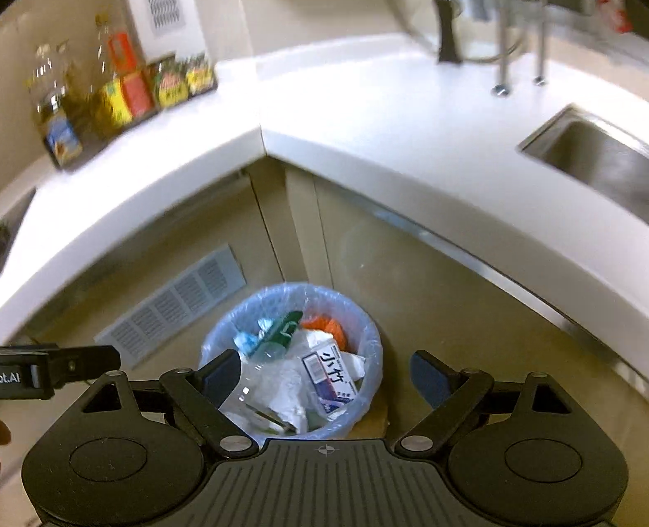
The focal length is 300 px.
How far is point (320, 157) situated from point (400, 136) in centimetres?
8.1

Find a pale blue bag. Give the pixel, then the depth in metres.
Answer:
[370,337], 0.417 metres

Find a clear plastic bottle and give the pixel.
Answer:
[260,383]

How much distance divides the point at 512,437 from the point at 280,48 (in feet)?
2.05

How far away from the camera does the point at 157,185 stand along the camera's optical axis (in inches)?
11.39

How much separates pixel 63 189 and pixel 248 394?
0.47 m

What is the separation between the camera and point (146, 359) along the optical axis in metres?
0.41

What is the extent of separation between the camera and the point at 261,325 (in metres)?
0.48

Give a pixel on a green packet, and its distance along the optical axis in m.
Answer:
[285,325], 0.388 m

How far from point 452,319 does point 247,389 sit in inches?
10.25

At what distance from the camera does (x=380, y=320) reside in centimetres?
43.2

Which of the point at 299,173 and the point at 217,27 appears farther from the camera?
the point at 217,27

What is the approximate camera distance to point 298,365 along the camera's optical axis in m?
0.36

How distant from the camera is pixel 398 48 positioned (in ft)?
2.05

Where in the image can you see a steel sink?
(595, 159)

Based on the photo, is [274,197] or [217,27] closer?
[274,197]

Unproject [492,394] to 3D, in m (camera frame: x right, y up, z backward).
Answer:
(0.048, -0.037, -0.073)

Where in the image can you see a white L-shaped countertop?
(368,118)

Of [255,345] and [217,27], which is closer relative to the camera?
[255,345]

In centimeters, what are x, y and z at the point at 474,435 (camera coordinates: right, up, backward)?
(3.2, -3.6, -5.3)

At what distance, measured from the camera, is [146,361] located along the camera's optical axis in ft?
1.36

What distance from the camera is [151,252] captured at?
0.34 meters
